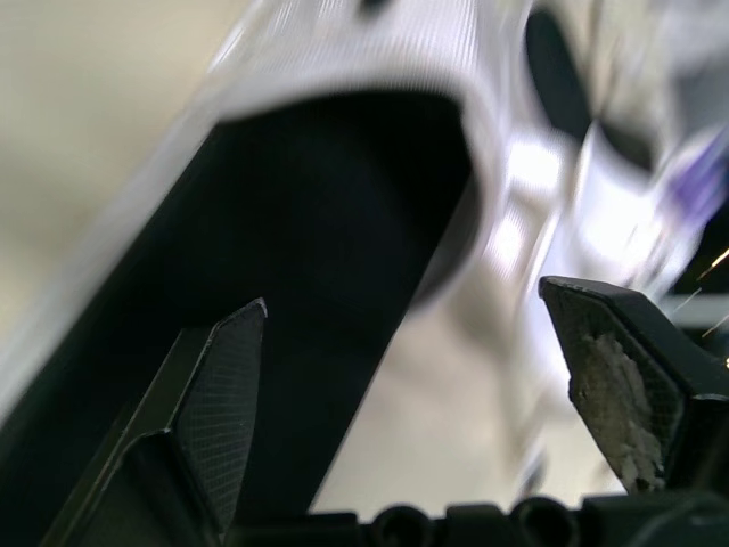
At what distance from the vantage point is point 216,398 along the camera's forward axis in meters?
0.074

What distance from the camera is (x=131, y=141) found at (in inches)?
4.32

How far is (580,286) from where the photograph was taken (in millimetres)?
88

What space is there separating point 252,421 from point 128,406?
3.1 cm

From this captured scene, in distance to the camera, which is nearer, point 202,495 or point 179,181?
point 202,495

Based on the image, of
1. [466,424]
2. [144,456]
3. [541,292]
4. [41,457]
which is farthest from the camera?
[466,424]

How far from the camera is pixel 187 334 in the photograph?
0.262ft

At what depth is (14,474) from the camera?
3.17 inches

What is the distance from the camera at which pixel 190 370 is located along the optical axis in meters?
0.069

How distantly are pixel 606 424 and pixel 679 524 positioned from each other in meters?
0.030

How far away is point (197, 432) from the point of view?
0.215 ft

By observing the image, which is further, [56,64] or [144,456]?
[56,64]

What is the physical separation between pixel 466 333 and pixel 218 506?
158 mm

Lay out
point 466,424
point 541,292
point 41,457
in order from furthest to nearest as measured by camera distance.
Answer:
point 466,424 > point 541,292 > point 41,457

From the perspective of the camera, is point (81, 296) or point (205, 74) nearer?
point (81, 296)

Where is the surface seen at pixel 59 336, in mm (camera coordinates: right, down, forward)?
(-62, 12, 87)

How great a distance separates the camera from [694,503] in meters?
0.050

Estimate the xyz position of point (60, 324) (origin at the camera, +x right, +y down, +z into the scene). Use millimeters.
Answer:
(-62, 10, 89)

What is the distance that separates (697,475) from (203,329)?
8.1 cm

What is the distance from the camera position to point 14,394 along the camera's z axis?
0.285 feet

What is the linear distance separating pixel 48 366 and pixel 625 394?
0.106 meters

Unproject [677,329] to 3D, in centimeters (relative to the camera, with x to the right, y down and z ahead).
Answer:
(5.0, 0.9, 7.0)

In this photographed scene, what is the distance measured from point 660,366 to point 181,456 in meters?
0.069
